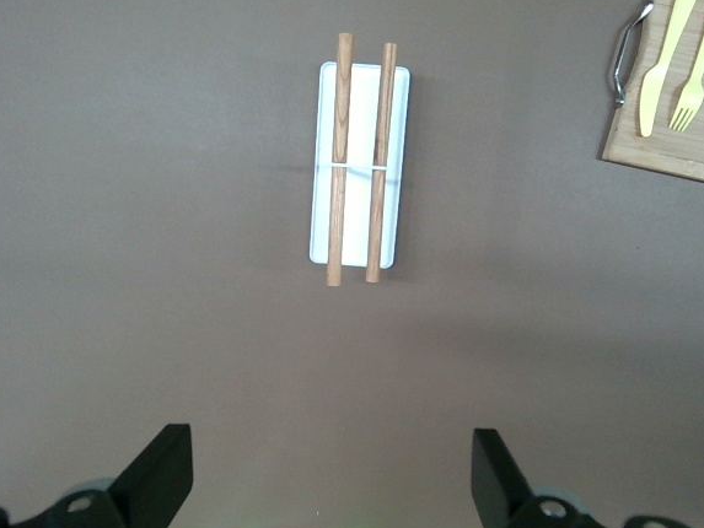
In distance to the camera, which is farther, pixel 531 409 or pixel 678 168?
pixel 531 409

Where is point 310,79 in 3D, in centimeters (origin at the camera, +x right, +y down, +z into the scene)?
(-5.0, -22.2, 57.8)

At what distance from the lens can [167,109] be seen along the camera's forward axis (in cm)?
59.1

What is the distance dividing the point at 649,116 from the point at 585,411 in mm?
386

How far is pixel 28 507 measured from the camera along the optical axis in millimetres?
694

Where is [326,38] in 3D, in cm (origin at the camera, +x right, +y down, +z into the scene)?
(-3.0, -26.7, 57.0)

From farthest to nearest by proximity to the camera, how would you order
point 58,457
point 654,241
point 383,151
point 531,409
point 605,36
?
point 58,457, point 531,409, point 654,241, point 605,36, point 383,151

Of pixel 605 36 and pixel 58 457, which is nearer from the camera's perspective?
pixel 605 36

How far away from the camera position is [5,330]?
25.53 inches

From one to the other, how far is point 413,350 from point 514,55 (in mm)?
384

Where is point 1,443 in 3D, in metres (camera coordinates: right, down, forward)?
(-0.498, 0.257, 0.678)

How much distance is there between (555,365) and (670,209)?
24.3 cm

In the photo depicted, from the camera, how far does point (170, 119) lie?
59.3 centimetres

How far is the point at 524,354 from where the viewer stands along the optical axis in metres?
0.623

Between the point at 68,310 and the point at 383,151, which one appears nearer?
the point at 383,151

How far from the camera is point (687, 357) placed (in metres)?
0.615

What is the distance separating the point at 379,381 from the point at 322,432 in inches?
4.31

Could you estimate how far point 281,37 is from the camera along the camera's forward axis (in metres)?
0.572

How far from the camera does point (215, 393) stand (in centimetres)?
65.2

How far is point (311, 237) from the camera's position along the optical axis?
1.980 feet

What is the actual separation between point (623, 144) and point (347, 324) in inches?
15.91

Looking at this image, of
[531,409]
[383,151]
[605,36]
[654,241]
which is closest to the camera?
[383,151]

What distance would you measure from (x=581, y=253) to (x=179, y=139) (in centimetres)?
52.5
